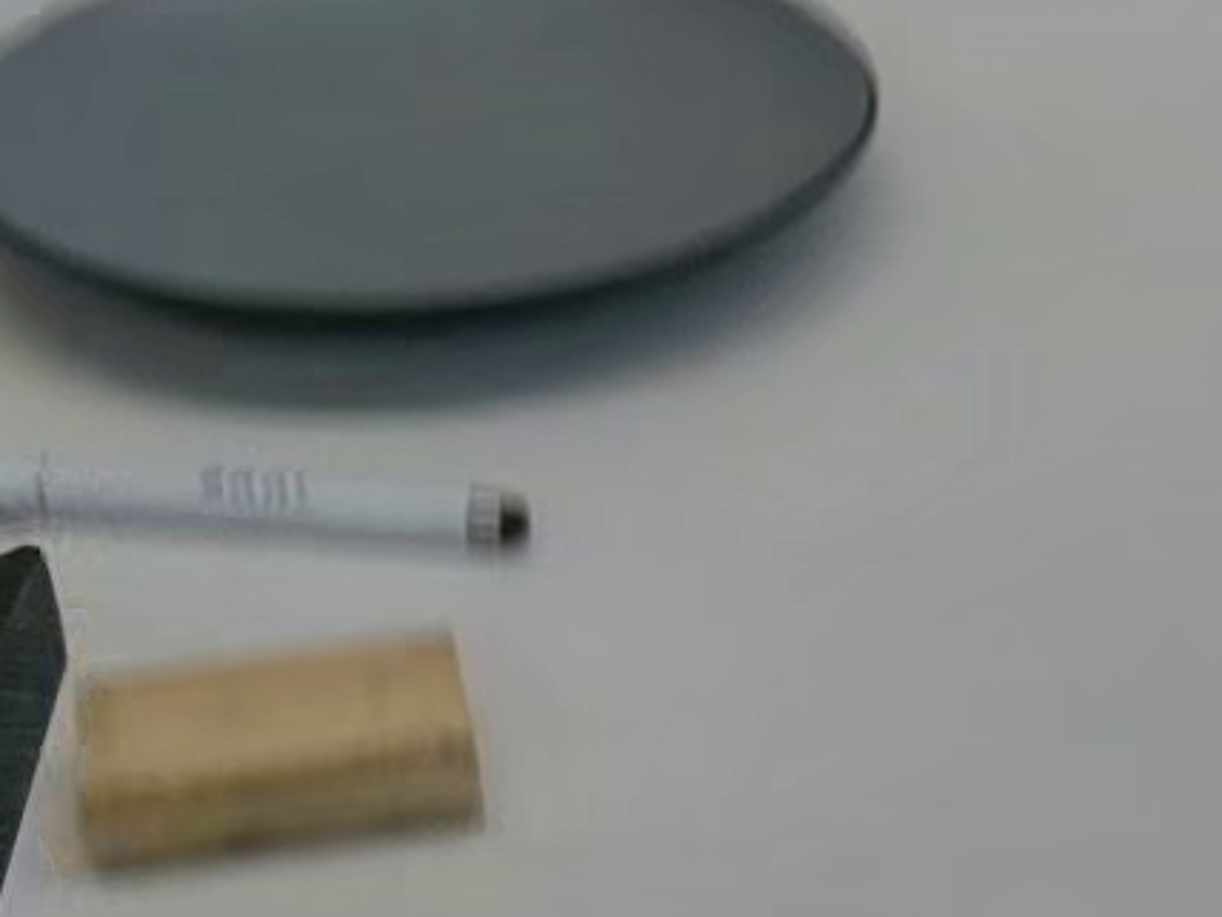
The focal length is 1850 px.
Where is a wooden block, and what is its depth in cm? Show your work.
Pixel: (304, 744)
Endpoints: (80, 773), (469, 726)
Size in the image = sqrt((469 - 80)**2 + (773 - 726)**2) = 392 px
Physical size ~ 5.5 cm
Depth = focal length * physical size / size in the image = 1850 * 5.5 / 392 = 26.0 cm
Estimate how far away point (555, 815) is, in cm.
27.3
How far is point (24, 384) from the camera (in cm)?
37.5
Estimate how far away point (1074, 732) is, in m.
0.285
